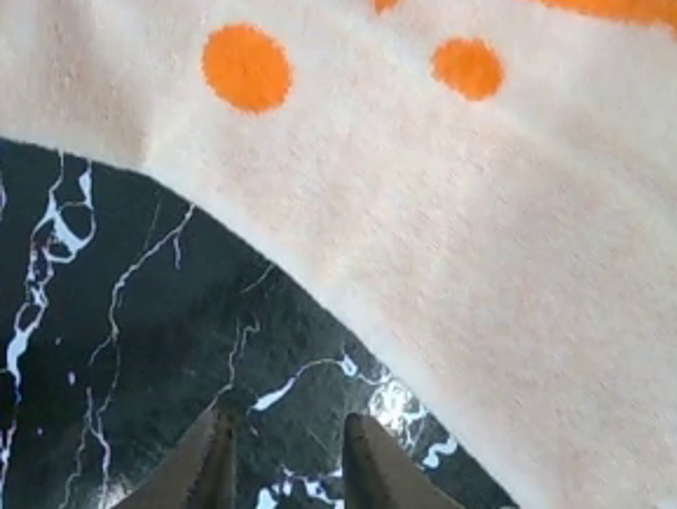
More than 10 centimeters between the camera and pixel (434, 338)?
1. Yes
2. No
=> 1. Yes
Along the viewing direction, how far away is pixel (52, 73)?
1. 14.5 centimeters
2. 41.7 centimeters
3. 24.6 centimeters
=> 3. 24.6 centimeters
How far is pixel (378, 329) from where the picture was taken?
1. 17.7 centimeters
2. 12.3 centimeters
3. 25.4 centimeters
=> 3. 25.4 centimeters
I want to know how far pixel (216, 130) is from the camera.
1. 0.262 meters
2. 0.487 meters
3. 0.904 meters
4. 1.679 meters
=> 1. 0.262 meters
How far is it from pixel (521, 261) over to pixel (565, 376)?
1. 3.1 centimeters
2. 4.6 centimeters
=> 1. 3.1 centimeters
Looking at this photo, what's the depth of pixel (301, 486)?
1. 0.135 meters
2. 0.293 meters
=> 2. 0.293 meters
